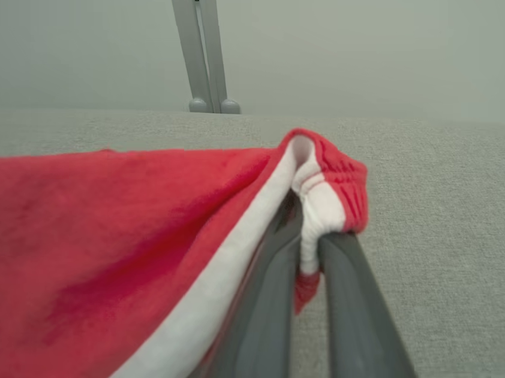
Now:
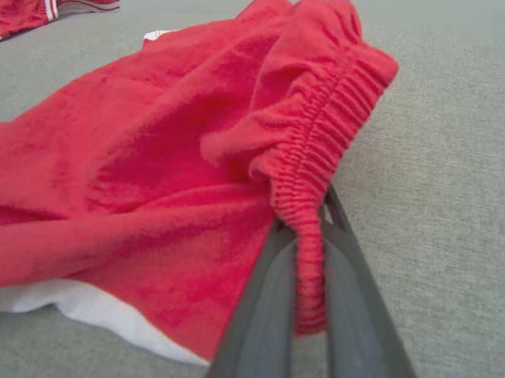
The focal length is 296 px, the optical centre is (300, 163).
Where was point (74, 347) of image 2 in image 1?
out of view
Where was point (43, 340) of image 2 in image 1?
out of view
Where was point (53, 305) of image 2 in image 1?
out of view
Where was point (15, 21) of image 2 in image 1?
out of view
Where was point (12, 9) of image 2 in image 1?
out of view
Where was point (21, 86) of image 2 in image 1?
out of view
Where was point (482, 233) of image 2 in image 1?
out of view
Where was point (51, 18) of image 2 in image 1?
out of view
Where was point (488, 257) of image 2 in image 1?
out of view
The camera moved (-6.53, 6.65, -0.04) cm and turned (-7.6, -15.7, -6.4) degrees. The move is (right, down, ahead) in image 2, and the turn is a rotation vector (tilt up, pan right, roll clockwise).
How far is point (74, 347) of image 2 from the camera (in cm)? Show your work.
Match in image 1: out of view, so can't triangulate
Estimated depth ≈ 11.9 cm
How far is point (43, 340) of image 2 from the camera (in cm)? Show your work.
Match in image 1: out of view, so can't triangulate
Estimated depth ≈ 12.1 cm
